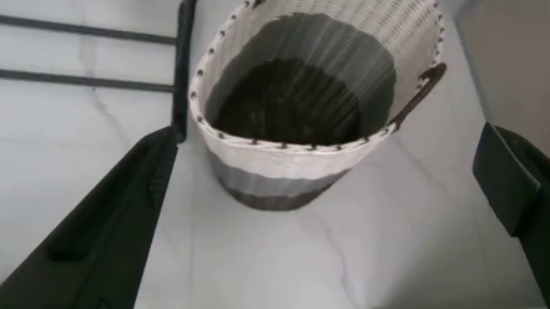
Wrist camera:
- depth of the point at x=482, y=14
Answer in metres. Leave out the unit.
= 1.336
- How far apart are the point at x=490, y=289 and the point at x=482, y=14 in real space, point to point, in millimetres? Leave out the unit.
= 894
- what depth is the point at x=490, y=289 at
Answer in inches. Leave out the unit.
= 42.6
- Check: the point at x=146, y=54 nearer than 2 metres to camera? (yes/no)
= yes
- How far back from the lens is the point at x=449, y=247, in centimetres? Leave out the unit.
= 108.9
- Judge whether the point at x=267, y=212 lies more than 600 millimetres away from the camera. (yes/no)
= yes
